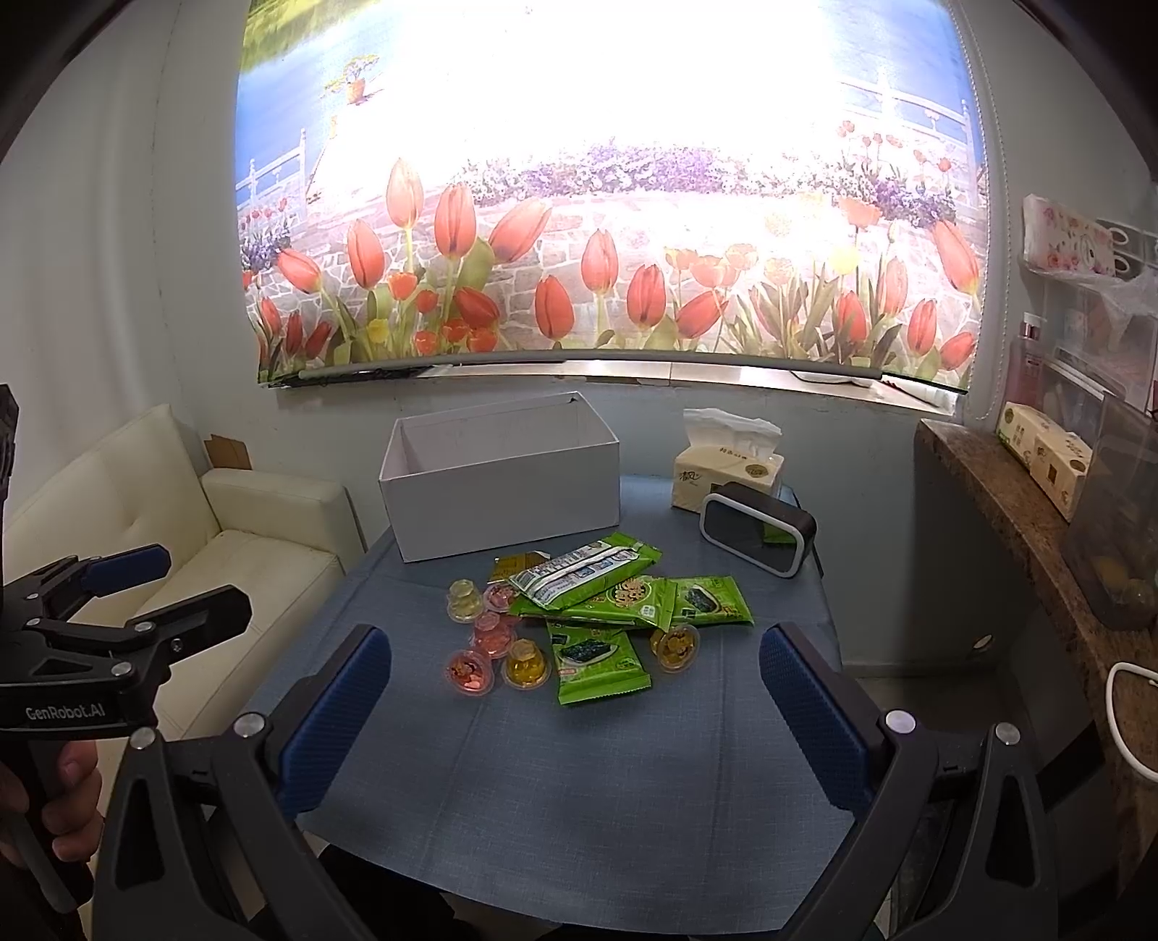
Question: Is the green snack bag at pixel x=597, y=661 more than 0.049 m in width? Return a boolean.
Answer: true

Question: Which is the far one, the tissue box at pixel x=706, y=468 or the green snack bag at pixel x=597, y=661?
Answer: the tissue box

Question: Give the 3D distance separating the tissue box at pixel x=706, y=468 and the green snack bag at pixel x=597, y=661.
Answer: 30 cm

